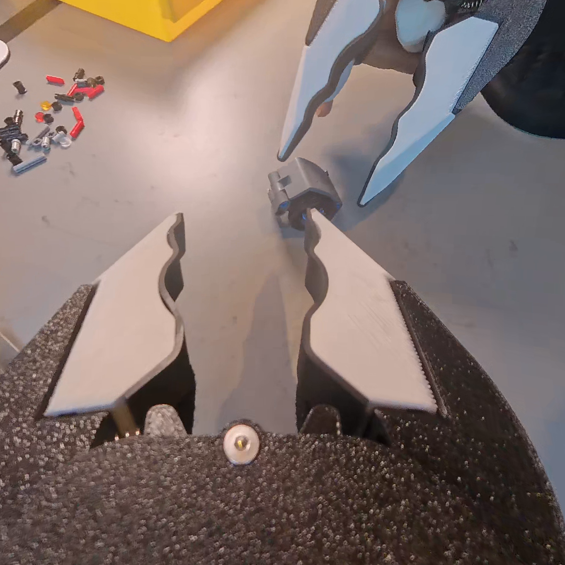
Say the depth of the grey table located at [201, 125]. A rough figure will do.

0.24 metres

If I'm looking through this camera, how far away is the point at [46, 321]? A rough figure will do.

0.17 metres

How far away from the viewer does the point at [117, 128] sit? A rough figure will do.

0.23 metres

distance camera the point at [12, 431]
A rough figure will do.

0.06 metres

Give me the range from the camera to the point at [5, 298]. A rough figure will do.

0.18 metres

